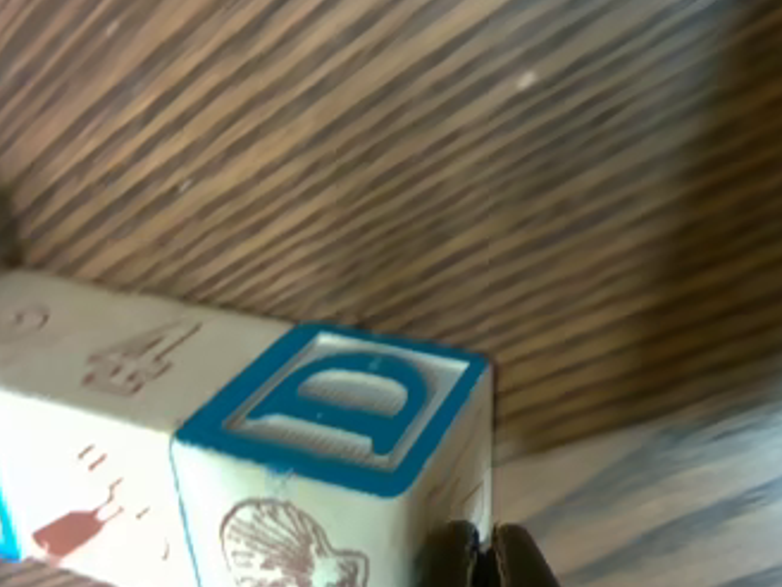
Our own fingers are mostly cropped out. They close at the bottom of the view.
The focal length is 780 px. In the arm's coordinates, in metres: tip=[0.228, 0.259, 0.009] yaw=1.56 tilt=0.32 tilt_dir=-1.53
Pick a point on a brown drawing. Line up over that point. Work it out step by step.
Brown drawing: pixel (301, 576)
Spot straight below the gripper: (523, 471)
Gap right in the picture ≈ -0.018 m
Gap up in the picture ≈ 0.003 m
Picture right, in the arm's axes = (cos(yaw), sin(yaw)) = (cos(1.56), sin(1.56)) = (0.011, 1.000)
Picture up, in the arm's axes = (-sin(yaw), cos(yaw)) = (-1.000, 0.011)
Move = gap right × picture right + gap up × picture up = -0.018 × (0.011, 1.000) + 0.003 × (-1.000, 0.011) = (-0.003, -0.018) m
New position = tip + move = (0.228, 0.259) + (-0.003, -0.018) = (0.225, 0.241) m
Length of the move = √((-0.003)² + (-0.018)²) = 0.018 m
Lined up before the move (within 0.02 m)? 0.018 < 0.02, so yes
